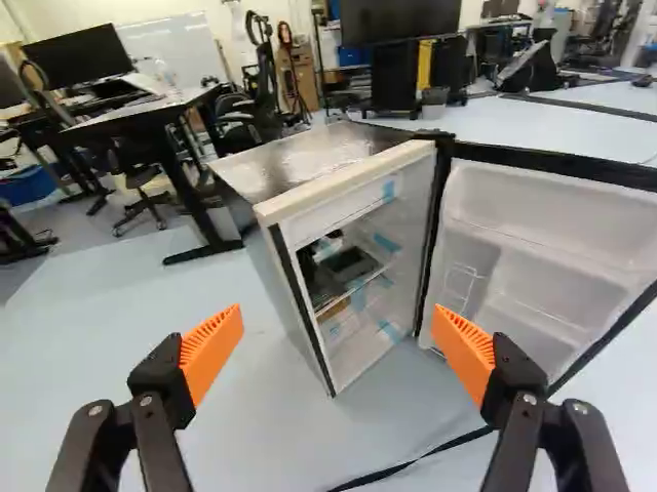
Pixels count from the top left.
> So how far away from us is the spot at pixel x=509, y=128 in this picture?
Roughly 2890mm.
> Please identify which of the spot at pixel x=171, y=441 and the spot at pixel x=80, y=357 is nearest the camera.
Closer: the spot at pixel x=171, y=441
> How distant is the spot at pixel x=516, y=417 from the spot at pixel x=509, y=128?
About 3764mm, straight-line.
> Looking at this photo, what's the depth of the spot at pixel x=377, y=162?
It's roughly 499mm from the lens.
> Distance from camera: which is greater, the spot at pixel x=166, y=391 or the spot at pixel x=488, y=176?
The spot at pixel x=488, y=176 is the more distant one.
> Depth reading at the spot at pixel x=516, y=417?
Roughly 97mm.
